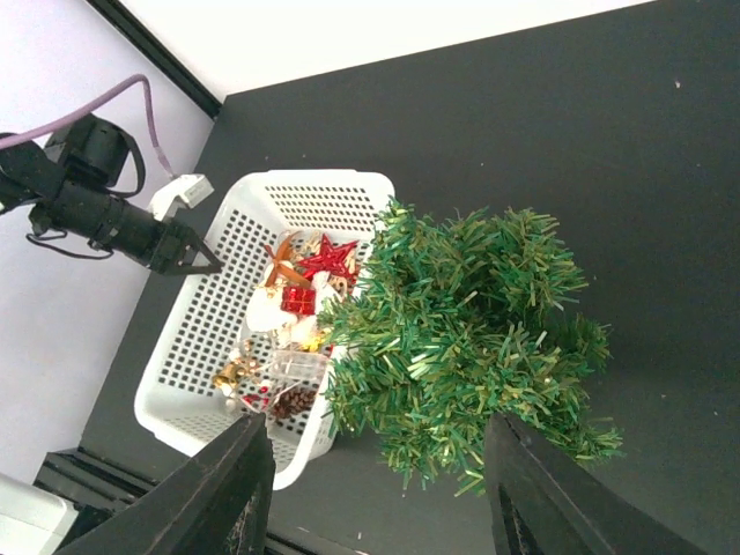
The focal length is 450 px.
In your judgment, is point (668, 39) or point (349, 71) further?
point (349, 71)

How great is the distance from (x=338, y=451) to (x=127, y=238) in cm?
34.1

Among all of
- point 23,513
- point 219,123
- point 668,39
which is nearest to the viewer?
point 23,513

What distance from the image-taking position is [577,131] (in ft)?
1.767

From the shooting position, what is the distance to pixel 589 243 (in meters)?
0.478

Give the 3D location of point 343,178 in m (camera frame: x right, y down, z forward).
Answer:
(-0.025, -0.118, 0.534)

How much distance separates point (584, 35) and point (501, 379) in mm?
578

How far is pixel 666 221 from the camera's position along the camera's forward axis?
451 millimetres

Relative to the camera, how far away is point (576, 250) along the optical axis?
0.482m

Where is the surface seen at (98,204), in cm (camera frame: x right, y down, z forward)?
(-28.7, -8.1, 48.4)

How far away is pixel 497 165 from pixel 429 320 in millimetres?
398

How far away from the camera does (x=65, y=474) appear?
0.703 m

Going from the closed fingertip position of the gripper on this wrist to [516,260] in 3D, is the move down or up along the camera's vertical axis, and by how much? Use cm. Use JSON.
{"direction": "up", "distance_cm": 4.4}

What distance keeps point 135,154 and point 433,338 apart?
0.489 meters

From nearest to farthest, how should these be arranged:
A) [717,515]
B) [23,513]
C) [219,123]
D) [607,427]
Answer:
1. [717,515]
2. [607,427]
3. [23,513]
4. [219,123]

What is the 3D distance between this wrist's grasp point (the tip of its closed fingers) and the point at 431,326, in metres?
0.160

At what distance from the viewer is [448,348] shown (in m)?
0.249

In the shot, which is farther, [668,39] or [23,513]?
[668,39]

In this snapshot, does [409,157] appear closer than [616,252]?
No

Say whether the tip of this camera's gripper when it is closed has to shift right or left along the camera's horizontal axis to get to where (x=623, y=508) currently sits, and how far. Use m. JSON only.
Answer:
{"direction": "right", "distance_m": 0.030}

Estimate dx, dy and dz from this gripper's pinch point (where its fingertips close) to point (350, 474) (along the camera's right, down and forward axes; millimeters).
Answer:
(-19, 181, 399)

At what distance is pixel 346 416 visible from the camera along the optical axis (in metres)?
0.276

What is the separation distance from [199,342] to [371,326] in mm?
402

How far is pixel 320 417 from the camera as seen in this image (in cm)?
41.6

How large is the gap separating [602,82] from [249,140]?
1.938 feet

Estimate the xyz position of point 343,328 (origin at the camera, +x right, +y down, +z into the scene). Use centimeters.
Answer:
(-1.3, 3.1, 28.0)

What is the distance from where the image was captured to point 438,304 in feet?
0.767
